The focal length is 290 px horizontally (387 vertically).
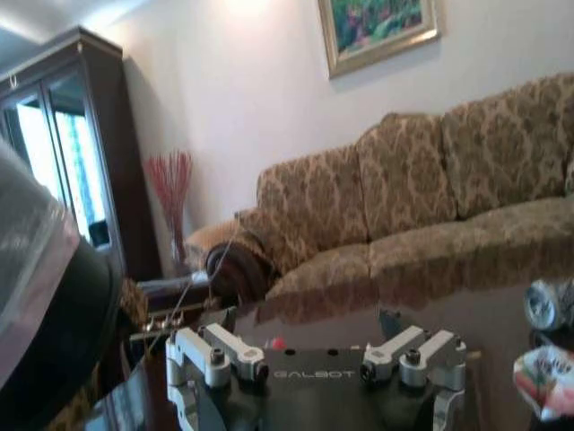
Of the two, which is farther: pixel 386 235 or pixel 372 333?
pixel 386 235

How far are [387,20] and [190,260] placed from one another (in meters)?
1.896

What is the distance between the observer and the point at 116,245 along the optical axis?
235.3cm

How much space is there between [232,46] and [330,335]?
2.221 m

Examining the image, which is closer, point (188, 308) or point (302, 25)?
point (188, 308)

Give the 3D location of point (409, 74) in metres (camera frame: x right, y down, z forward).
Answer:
(0.840, -0.761, 2.046)

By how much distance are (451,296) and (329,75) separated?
5.812 ft

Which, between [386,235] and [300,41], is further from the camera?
[300,41]

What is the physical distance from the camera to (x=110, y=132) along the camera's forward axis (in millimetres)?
2397

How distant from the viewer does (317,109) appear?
2.245 m

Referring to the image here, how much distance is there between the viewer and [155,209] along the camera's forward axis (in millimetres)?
2733

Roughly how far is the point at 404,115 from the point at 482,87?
0.511 meters

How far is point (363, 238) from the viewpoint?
6.034 feet

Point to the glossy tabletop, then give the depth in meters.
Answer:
(466,306), 0.603 meters

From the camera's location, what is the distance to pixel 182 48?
252.6cm

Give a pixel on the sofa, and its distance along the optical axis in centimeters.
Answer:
(430, 189), 175.6 centimeters

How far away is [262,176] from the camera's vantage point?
212.1 cm

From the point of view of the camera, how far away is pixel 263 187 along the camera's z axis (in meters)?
2.099

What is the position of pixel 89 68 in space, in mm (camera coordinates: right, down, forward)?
(-1582, -889, 2283)
